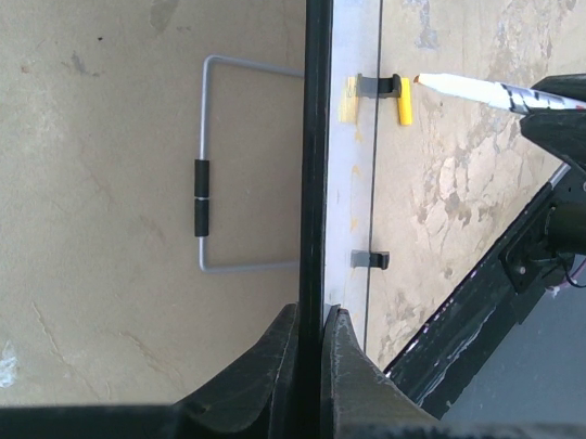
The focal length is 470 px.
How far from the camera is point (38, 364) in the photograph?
307 millimetres

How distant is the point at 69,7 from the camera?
0.291 m

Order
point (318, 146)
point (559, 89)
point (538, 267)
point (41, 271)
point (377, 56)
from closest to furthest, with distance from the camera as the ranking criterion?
point (318, 146) < point (559, 89) < point (41, 271) < point (377, 56) < point (538, 267)

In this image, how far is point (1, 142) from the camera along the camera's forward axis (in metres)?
0.283

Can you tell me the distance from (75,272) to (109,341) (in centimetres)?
5.4

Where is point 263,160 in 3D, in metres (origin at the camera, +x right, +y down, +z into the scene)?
(-0.022, -0.045, 0.367)

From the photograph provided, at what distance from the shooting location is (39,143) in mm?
292

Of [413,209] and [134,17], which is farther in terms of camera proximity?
[413,209]

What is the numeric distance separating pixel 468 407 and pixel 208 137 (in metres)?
0.441

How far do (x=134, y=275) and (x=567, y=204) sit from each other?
50.5 centimetres

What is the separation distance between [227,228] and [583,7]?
0.538 meters

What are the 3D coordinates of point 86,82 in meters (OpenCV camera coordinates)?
(-0.125, -0.083, 0.300)

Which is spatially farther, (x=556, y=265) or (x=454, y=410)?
(x=556, y=265)

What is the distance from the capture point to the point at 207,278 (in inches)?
14.02

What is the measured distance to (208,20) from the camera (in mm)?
331

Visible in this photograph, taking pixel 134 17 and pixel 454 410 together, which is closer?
pixel 134 17

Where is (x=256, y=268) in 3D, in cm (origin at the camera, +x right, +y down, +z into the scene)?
(-2.8, 3.9, 37.5)

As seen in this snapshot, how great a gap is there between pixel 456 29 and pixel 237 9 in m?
0.233

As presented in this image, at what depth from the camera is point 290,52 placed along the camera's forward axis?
0.366 metres

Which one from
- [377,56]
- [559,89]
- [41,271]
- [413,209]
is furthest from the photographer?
[413,209]

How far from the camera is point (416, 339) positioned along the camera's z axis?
0.485 meters

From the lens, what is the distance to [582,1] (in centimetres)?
55.8
